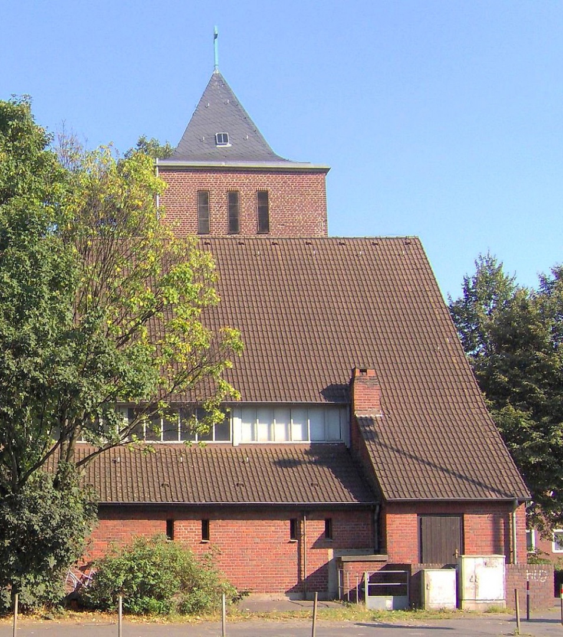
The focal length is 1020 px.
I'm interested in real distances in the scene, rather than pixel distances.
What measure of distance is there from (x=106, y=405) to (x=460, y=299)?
85.2 feet

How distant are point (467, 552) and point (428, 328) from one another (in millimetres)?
8021

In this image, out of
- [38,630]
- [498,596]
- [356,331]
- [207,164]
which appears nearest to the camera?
[38,630]

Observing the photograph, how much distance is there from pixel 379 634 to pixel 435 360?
12.5m

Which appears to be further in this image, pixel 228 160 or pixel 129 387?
pixel 228 160

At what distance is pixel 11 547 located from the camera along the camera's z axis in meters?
22.6

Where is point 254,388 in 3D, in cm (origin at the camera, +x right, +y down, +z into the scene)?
(-78, 208, 3009)

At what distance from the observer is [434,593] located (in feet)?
83.8

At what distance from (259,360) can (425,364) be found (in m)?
5.21

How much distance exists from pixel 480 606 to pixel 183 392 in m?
9.30

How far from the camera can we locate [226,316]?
3244 cm

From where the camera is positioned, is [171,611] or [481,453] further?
[481,453]

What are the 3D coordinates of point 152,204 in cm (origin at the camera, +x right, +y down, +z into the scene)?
(-311, -273, 2456)

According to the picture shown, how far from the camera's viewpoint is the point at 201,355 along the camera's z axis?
24.7m

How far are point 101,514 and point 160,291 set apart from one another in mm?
6909

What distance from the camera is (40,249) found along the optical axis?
2186 centimetres

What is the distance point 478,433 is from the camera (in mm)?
29406

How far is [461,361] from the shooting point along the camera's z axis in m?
31.9

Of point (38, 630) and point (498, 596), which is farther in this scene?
point (498, 596)

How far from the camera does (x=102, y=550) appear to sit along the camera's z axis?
26859mm

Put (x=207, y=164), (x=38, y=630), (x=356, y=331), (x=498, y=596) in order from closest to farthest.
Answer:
(x=38, y=630) → (x=498, y=596) → (x=356, y=331) → (x=207, y=164)

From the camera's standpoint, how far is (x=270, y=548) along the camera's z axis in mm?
27578

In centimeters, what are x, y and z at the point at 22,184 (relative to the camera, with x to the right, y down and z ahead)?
(-593, -306, 2330)
